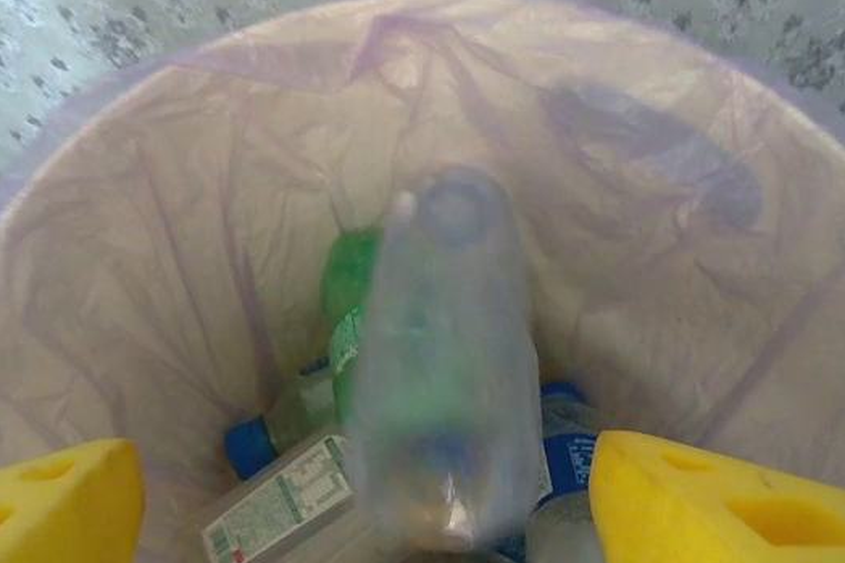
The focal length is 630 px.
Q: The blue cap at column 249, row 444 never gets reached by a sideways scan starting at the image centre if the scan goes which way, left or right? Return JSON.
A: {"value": "right"}
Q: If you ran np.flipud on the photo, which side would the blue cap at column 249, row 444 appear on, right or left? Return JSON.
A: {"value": "left"}
